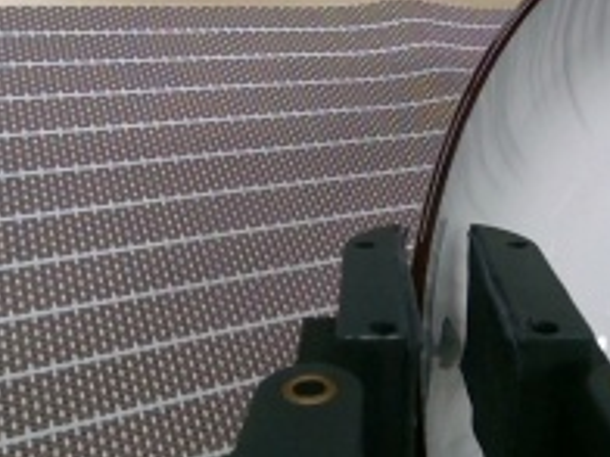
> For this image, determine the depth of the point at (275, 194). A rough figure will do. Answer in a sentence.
The image puts the point at (275, 194) at a depth of 0.18 m.
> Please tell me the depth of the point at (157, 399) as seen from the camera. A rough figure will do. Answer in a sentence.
Along the camera's viewing axis, the point at (157, 399) is 0.14 m out.
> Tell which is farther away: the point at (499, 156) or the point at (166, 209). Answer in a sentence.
In terms of distance to the camera, between the point at (499, 156) and the point at (166, 209) the larger belongs to the point at (166, 209).
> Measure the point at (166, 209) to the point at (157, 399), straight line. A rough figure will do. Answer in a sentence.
Measured point to point, the point at (166, 209) and the point at (157, 399) are 0.05 m apart.
